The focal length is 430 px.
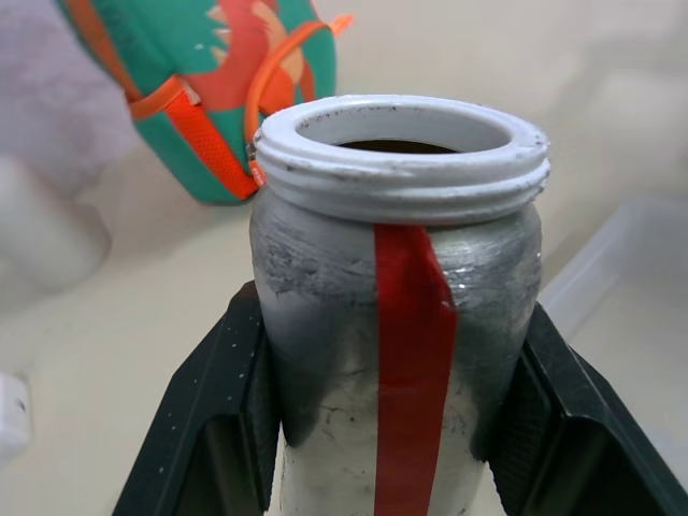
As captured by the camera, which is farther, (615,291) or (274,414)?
(615,291)

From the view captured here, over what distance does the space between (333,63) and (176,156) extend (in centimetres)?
15.6

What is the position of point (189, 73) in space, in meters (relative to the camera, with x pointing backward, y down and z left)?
(-0.290, -0.129, 0.107)

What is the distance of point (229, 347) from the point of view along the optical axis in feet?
0.218

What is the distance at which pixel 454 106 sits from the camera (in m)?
0.068

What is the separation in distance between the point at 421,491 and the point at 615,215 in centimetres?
23.8

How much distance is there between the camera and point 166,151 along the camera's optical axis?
1.103 feet

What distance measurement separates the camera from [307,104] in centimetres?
6.9

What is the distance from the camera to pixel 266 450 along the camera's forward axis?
2.68 inches

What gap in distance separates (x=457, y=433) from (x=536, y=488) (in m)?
0.014

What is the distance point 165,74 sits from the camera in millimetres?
289

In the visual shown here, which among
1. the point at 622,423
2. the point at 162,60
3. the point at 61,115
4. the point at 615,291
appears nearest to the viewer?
the point at 622,423

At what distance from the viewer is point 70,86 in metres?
0.486

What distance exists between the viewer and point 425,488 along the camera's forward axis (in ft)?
0.234

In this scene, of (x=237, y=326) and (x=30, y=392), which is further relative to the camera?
(x=30, y=392)

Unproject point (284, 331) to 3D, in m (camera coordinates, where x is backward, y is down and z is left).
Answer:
(-0.063, 0.011, 0.009)

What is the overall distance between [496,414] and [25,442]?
337 millimetres

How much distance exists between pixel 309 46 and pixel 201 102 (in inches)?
3.81

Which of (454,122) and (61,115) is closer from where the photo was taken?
(454,122)

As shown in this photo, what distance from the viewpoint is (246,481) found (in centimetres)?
6.3

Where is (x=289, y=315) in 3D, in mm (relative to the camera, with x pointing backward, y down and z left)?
(-61, 8, 8)

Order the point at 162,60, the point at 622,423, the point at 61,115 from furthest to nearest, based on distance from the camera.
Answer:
1. the point at 61,115
2. the point at 162,60
3. the point at 622,423
